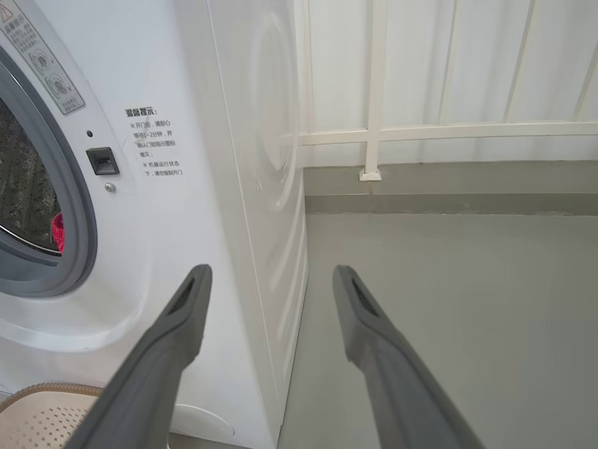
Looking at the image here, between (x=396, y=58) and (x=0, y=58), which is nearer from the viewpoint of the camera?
(x=0, y=58)

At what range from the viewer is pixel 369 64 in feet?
3.661

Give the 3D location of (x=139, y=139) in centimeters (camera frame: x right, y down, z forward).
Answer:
(-11.5, -6.1, 21.0)

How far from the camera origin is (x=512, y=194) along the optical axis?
1.062 meters

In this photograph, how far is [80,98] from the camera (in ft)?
0.724

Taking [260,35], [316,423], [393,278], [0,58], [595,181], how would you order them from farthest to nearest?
[595,181] → [393,278] → [316,423] → [260,35] → [0,58]

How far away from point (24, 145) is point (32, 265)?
36.0 centimetres

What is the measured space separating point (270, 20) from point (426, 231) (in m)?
0.830

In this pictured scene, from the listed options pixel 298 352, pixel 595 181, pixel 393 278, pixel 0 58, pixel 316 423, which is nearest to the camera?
pixel 0 58

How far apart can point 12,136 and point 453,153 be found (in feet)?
4.639

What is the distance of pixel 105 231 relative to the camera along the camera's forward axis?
0.284 metres

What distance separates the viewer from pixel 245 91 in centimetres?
29.1

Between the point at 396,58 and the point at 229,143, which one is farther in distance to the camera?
the point at 396,58

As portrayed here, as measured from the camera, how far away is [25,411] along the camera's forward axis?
1.344ft

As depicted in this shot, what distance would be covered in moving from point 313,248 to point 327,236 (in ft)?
0.272

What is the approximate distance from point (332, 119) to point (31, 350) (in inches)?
44.92

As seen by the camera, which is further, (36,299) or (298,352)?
(298,352)

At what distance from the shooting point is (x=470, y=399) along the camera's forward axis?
54.7 centimetres

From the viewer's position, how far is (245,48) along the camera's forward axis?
0.285 meters

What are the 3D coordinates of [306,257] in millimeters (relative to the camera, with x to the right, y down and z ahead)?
(14, 89, 811)

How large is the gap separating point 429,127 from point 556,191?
0.440 metres

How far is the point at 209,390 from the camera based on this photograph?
0.368 metres

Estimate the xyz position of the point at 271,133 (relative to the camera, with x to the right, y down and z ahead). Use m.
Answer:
(-0.037, -0.115, 0.400)
